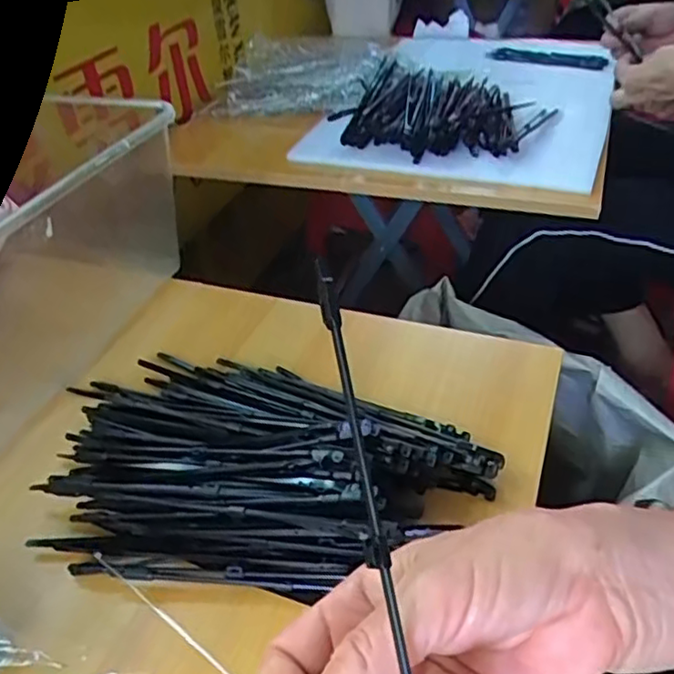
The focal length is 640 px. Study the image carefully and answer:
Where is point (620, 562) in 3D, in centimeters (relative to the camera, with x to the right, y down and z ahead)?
(9.5, 7.5, 21.6)

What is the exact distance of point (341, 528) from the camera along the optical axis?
0.315 m

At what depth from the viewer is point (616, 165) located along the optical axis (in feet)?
2.777

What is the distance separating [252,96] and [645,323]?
704 mm

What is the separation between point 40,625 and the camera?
33.0cm

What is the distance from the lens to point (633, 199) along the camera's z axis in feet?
2.616

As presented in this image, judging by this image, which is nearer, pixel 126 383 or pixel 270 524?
pixel 270 524

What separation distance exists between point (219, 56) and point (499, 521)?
972 mm

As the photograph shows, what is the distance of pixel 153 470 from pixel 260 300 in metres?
0.200

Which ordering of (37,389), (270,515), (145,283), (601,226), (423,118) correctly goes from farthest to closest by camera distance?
(423,118), (601,226), (145,283), (37,389), (270,515)

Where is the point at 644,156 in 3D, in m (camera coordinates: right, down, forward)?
(0.396, -0.233, 0.830)

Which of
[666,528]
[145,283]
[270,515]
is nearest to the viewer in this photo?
[666,528]

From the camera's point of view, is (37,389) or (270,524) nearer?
(270,524)

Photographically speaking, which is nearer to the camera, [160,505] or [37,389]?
[160,505]

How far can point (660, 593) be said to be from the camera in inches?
8.58

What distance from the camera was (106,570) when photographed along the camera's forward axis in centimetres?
33.9

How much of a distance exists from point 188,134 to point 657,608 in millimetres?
907

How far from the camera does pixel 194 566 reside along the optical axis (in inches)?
13.12

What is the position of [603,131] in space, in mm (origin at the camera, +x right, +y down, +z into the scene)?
(330, -254, 798)

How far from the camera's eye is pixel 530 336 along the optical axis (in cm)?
72.5

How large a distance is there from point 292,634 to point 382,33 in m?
1.189

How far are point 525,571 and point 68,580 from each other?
0.253m

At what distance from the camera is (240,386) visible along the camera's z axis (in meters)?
0.434
